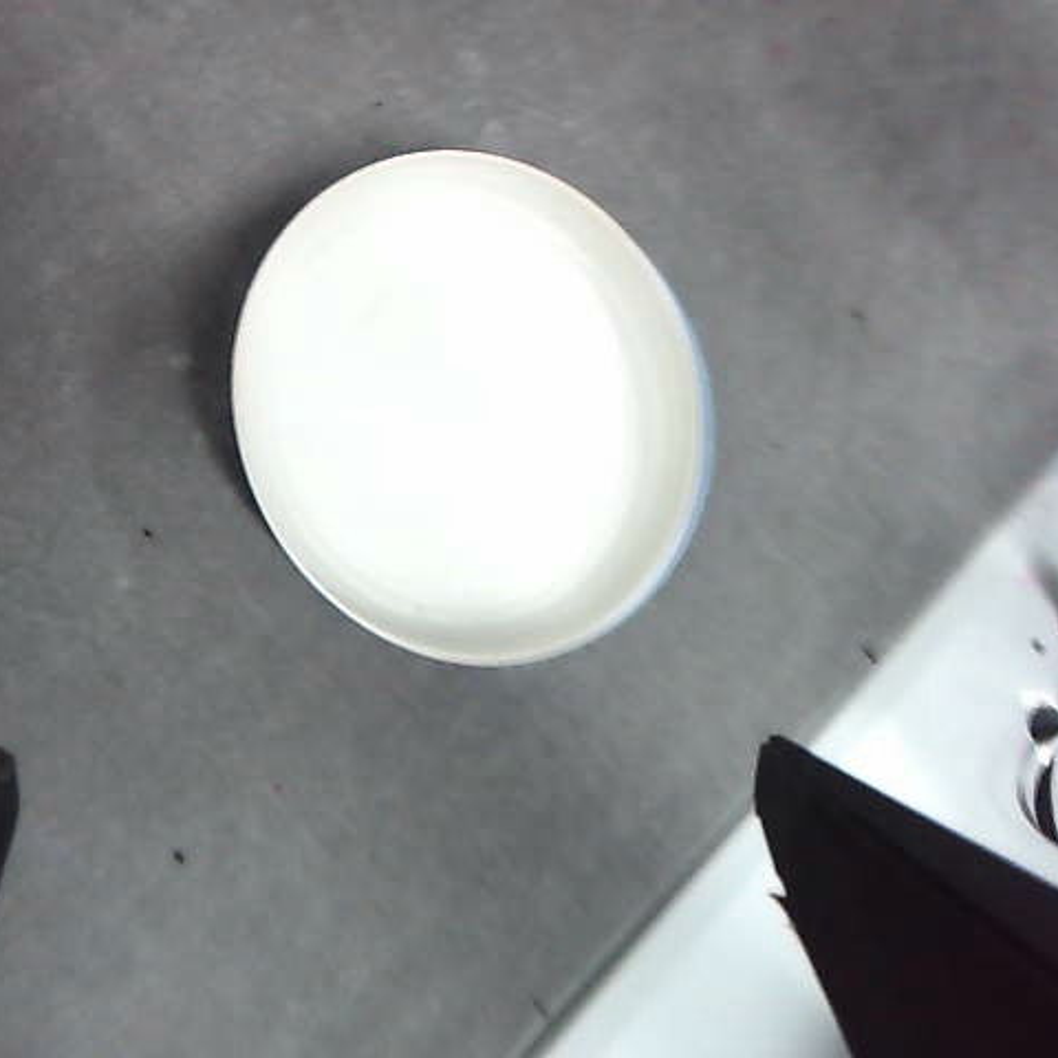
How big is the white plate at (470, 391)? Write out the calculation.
Real size ≈ 20.4 cm
Opposite edges: (289, 227), (652, 590)
Size in the image = √((652 - 289)² + (590 - 227)²) = 513 px
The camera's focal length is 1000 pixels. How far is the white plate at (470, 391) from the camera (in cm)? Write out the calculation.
Distance from the camera = focal length · real size / size in the image = 1000 · 20.4 / 513 = 39.8 cm
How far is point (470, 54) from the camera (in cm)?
44.6
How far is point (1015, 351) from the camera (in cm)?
51.1
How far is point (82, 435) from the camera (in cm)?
37.9
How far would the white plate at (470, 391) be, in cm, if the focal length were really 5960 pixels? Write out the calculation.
Distance from the camera = focal length · real size / size in the image = 5960 · 20.4 / 513 = 237.0 cm
